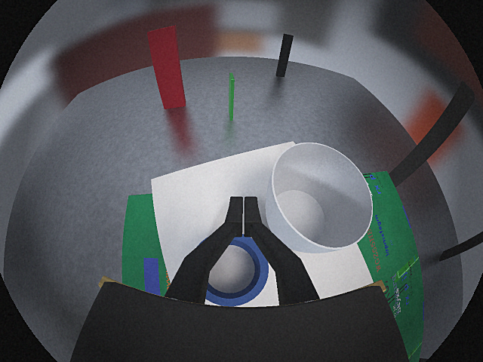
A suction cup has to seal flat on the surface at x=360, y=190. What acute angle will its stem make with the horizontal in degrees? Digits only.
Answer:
2
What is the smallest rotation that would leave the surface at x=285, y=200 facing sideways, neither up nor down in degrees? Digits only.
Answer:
90
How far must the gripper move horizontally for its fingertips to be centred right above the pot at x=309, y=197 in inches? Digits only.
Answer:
4.5
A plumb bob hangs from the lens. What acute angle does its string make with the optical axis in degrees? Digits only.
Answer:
32
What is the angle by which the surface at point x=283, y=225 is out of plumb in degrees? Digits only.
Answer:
2
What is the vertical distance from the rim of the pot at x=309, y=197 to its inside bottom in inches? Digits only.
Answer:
4.2
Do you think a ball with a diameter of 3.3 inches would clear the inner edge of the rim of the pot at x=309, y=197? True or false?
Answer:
True.
